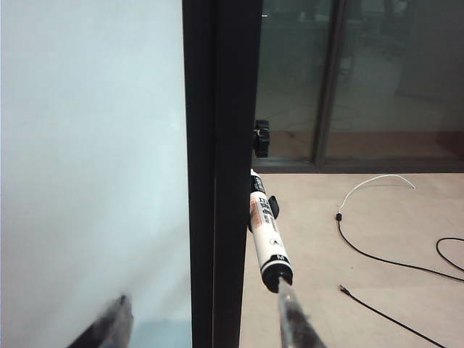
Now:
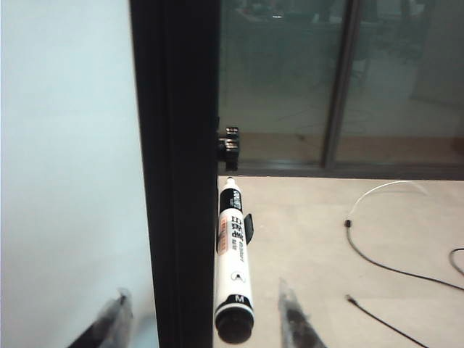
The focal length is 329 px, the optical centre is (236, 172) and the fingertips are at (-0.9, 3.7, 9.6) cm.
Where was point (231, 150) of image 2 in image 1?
[263, 139]
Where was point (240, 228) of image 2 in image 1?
[268, 207]
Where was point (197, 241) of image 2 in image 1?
[234, 218]
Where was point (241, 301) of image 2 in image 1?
[282, 259]
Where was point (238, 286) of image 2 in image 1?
[277, 248]
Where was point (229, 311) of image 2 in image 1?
[274, 266]
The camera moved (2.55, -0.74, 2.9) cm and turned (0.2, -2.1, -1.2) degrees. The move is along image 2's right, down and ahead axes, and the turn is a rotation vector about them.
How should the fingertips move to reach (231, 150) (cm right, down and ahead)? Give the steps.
Same point in image 1: (263, 139)
Lens distortion: small
Without the rotation = (263, 139) rotated by (-0.2, 2.1, 1.2) degrees = (276, 141)
Disparity in x = 276 - 231 = 45 px
Pixels from centre = 276 - 236 = 40 px
Depth = (focal length * move right - pixels from centre * move ahead) / disparity = (329 * 2.55 - 40 * 2.9) / 45 = (838.95 - 116) / 45 = 722.95 / 45 = 16.1 cm
Right of the camera = (x - centre x) * depth / focal length = (231 - 236) * 16.1 / 329 = -0.2 cm
Down from the camera = (y - centre y) * depth / focal length = (150 - 172) * 16.1 / 329 = -1.1 cm
Offset = (right, down, depth) - fingertips = (-0.2, -1.1, 16.1) - (-0.9, 3.7, 9.6) = (0.7, -4.8, 6.5) cm
Between the fingers? no
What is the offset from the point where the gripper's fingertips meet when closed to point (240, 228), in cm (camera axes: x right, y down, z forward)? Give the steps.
Same point in image 1: (268, 207)
Lens distortion: small
Without the rotation = (268, 207) rotated by (-0.2, 2.1, 1.2) degrees = (279, 209)
Disparity in x = 279 - 240 = 39 px
Pixels from centre = 279 - 236 = 43 px
Depth = (focal length * move right - pixels from centre * move ahead) / disparity = (329 * 2.55 - 43 * 2.9) / 39 = (838.95 - 124.7) / 39 = 714.25 / 39 = 18.3 cm
Right of the camera = (x - centre x) * depth / focal length = (240 - 236) * 18.3 / 329 = 0.2 cm
Down from the camera = (y - centre y) * depth / focal length = (228 - 172) * 18.3 / 329 = 3.1 cm
Offset = (right, down, depth) - fingertips = (0.2, 3.1, 18.3) - (-0.9, 3.7, 9.6) = (1.1, -0.6, 8.7) cm
Between the fingers? no
